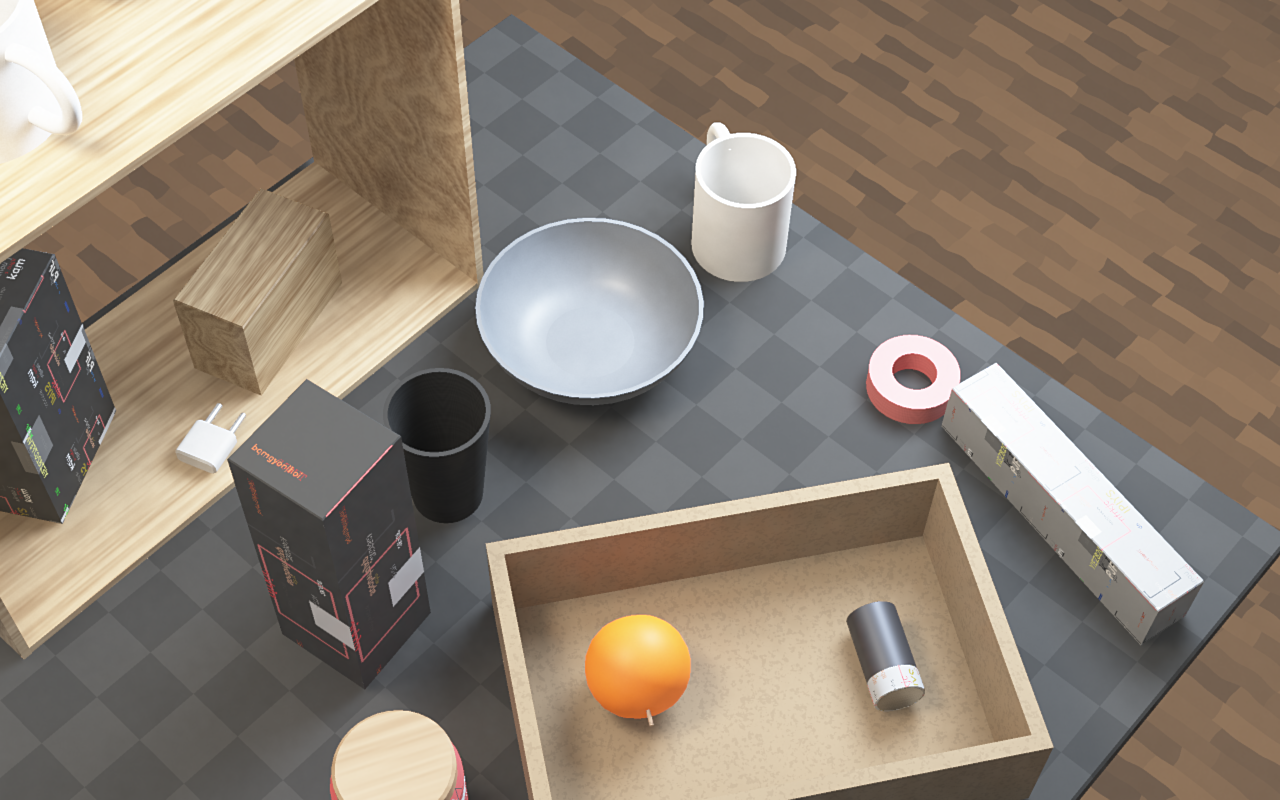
* **the mug seen at [30, 83] z distance from camera:** 0.94 m
* **the block seen at [259, 291] z distance from camera:** 1.21 m
* **the surface at [271, 274] z distance from camera:** 1.22 m
* **the box seen at [1071, 504] z distance from camera:** 1.17 m
* **the battery seen at [885, 656] z distance from camera:** 1.12 m
* **the surface at [643, 326] z distance from camera:** 1.30 m
